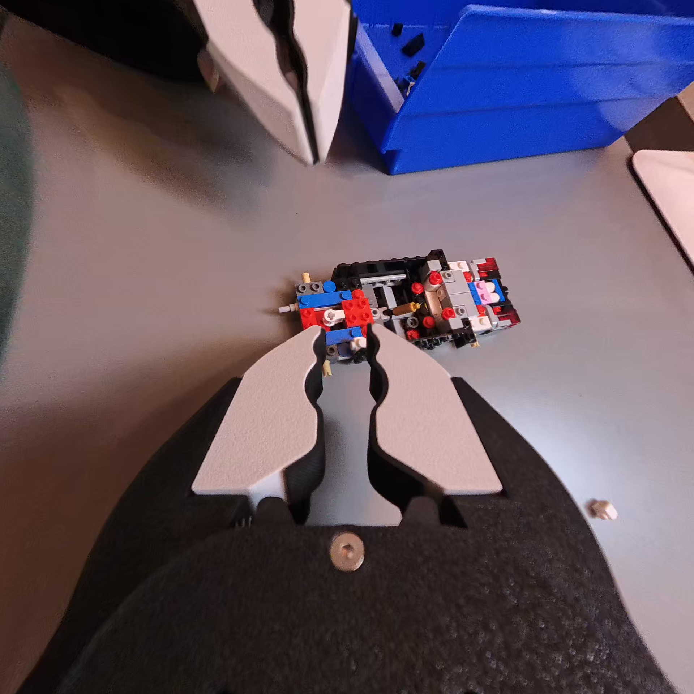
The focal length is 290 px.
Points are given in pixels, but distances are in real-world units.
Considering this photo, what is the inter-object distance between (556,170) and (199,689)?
387mm

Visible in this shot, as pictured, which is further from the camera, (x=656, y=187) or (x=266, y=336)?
(x=656, y=187)

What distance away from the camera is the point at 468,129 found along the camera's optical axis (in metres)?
0.210

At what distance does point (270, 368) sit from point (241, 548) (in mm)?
57

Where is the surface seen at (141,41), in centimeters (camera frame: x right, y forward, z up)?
(-14.6, 20.7, 21.8)

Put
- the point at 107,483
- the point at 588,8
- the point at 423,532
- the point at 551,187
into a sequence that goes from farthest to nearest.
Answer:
the point at 588,8 > the point at 551,187 > the point at 107,483 > the point at 423,532

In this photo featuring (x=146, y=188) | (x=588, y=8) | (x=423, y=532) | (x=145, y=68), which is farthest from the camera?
(x=588, y=8)

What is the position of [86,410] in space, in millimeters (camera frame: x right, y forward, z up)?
(-126, 141, -31)

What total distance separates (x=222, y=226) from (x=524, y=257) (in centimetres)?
22.7

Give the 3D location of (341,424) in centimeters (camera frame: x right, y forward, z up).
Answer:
(-0.3, 16.3, -4.3)

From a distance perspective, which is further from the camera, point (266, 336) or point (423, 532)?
point (266, 336)

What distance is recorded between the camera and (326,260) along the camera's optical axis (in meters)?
0.196

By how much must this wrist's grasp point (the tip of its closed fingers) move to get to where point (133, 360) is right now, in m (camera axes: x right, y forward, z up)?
(-0.112, 0.008, -0.015)

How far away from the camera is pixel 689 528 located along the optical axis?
7.21 inches

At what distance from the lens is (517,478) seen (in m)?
0.065

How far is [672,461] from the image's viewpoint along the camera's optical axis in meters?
0.197

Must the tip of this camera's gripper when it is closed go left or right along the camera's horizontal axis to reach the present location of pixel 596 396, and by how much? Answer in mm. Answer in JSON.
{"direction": "right", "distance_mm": 174}

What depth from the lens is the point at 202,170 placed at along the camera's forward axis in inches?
7.86

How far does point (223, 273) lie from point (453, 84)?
175 mm

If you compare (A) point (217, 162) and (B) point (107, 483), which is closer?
(B) point (107, 483)

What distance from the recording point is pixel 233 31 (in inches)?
4.51

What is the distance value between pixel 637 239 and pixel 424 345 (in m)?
0.259

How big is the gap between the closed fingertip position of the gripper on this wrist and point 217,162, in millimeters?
163

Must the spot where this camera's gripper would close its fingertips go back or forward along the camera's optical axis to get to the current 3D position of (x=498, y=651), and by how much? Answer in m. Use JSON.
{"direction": "back", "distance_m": 0.105}

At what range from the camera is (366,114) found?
20.9cm

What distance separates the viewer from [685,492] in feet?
0.627

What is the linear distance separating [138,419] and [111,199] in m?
0.138
